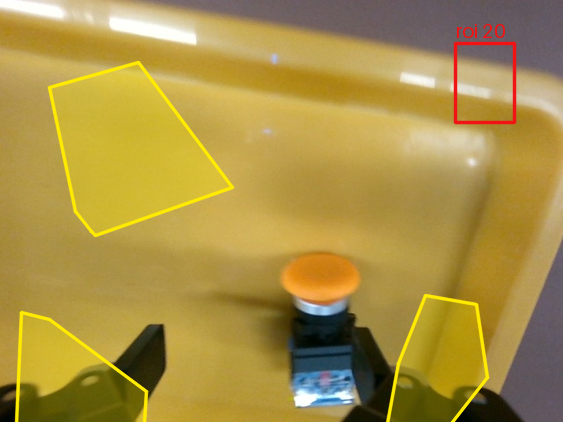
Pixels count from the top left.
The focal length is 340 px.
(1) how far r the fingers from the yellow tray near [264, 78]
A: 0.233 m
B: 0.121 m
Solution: B
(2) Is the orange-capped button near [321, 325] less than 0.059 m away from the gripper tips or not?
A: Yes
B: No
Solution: A
